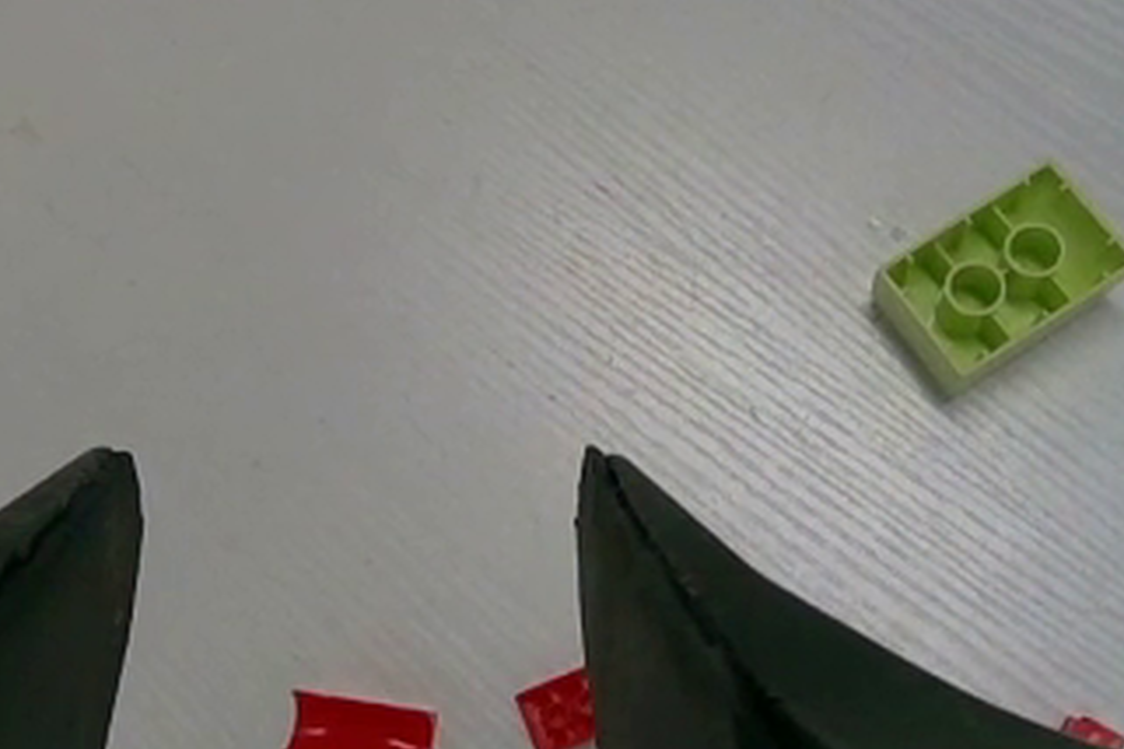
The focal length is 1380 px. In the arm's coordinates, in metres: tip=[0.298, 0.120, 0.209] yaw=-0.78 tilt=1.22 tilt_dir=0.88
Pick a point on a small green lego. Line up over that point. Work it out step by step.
Small green lego: at (1031, 257)
Where the gripper would land: (566, 658)
Error right in the picture: about 0.113 m
Error up in the picture: about 0.089 m
Picture right, in the arm's axes = (cos(yaw), sin(yaw)) = (cos(-0.78), sin(-0.78)) = (0.711, -0.703)
Picture up, in the arm's axes = (-sin(yaw), cos(yaw)) = (0.703, 0.711)
Move = error right * picture right + error up * picture up = 0.113 * (0.711, -0.703) + 0.089 * (0.703, 0.711) = (0.143, -0.016) m
New position = tip + move = (0.298, 0.120) + (0.143, -0.016) = (0.441, 0.104) m
Length of the move = sqrt(0.143^2 + (-0.016)^2) = 0.144 m
Already lined up (within 0.02 m)? 0.144 >= 0.02, so no
